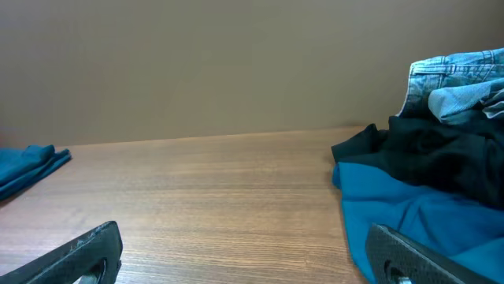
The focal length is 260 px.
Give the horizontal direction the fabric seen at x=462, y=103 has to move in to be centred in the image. left
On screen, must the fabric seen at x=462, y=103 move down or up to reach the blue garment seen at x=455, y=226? down
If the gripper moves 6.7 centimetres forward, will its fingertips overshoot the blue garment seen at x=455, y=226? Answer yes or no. no
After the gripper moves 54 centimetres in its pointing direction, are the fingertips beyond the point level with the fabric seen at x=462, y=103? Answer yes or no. yes
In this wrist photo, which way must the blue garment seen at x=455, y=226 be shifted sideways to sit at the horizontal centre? left
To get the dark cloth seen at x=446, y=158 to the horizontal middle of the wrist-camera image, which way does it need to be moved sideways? left
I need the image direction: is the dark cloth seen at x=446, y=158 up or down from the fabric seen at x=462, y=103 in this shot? down
